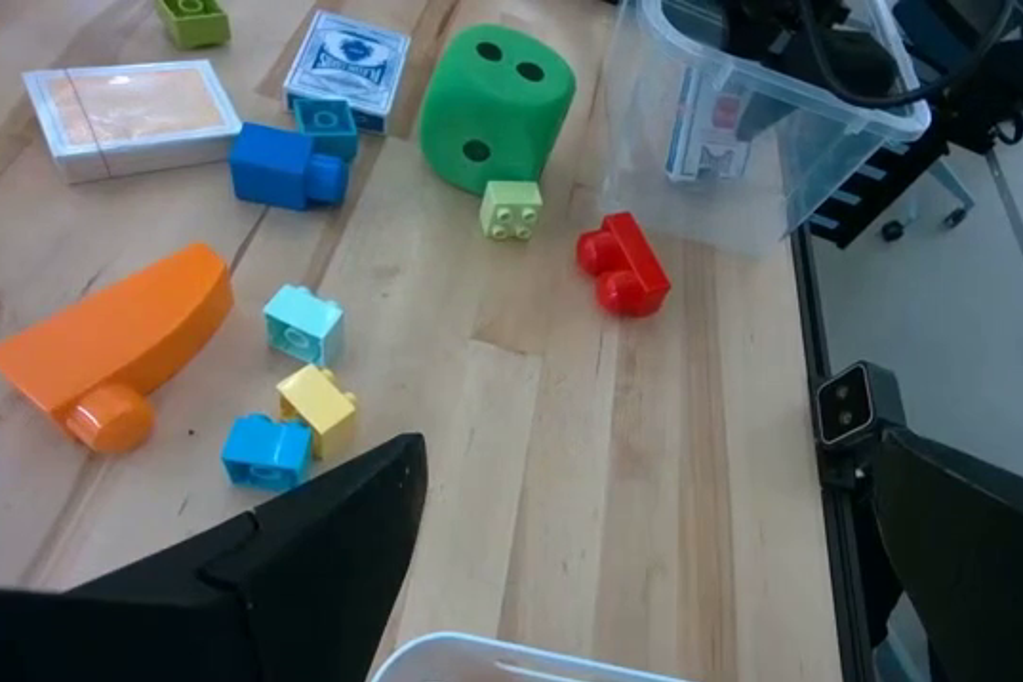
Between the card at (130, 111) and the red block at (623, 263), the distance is 29.3 centimetres.
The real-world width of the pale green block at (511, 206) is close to 3.7 centimetres.
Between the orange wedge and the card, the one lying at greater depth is the card.
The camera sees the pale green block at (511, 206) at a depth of 38.3 centimetres.
